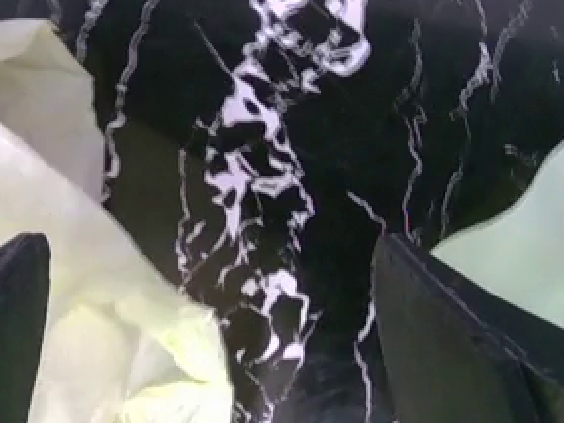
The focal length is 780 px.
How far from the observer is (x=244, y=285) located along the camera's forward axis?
0.35 metres

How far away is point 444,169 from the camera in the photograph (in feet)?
1.13

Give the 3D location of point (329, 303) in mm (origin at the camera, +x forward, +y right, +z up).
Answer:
(350, 20, -40)

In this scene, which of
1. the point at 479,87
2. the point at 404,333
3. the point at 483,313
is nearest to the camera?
the point at 483,313

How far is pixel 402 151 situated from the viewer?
1.135 ft

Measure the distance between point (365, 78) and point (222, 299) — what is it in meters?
0.12

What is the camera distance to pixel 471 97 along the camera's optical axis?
342 mm

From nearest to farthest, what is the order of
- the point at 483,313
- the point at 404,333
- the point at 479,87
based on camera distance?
the point at 483,313
the point at 404,333
the point at 479,87

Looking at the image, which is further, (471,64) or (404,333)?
(471,64)

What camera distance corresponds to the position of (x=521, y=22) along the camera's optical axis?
33.9cm

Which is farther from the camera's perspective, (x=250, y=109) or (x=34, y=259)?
(x=250, y=109)

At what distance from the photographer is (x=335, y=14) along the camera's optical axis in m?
0.35

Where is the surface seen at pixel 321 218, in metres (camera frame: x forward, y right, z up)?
(0.351, 0.017, -0.003)

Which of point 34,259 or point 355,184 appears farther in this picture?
point 355,184

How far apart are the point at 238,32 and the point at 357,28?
0.06 m

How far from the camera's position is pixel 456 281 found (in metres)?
0.12

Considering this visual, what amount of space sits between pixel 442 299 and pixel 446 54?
0.829 feet

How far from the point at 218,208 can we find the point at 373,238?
0.07 metres

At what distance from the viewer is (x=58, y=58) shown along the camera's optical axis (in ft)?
1.16

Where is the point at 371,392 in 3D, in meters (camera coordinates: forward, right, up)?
(0.347, 0.038, -0.078)

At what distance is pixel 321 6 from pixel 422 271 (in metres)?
0.25

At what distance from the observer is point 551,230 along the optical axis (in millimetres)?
289
